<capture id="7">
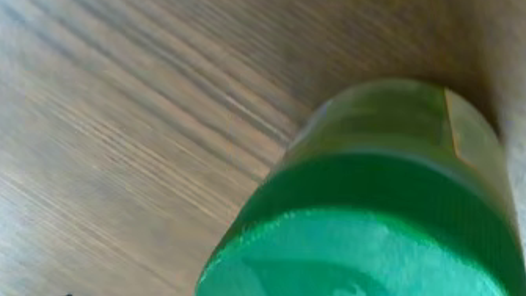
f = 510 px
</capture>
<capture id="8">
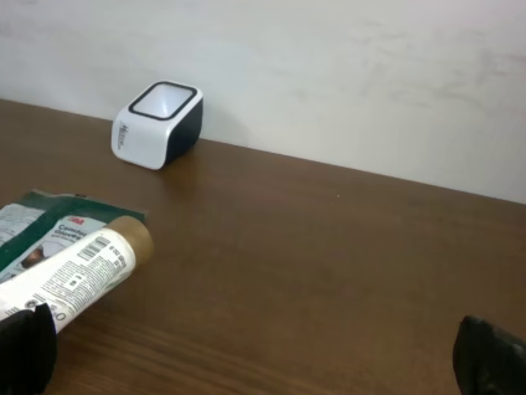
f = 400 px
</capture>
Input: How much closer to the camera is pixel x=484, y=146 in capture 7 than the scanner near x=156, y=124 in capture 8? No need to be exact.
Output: 40 cm.
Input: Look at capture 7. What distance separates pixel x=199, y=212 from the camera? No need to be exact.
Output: Around 20 cm.
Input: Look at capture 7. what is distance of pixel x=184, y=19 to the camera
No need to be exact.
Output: Around 17 cm.
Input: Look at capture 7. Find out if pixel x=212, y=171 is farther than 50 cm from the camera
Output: No.
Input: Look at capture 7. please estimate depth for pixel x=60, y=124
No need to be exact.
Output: Around 21 cm.
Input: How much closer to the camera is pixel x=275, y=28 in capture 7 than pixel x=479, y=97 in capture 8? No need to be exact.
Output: 39 cm.
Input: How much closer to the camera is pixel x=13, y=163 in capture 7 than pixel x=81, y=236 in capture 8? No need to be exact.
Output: 15 cm.
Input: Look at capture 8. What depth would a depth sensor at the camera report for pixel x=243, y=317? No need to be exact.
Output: Around 34 cm.
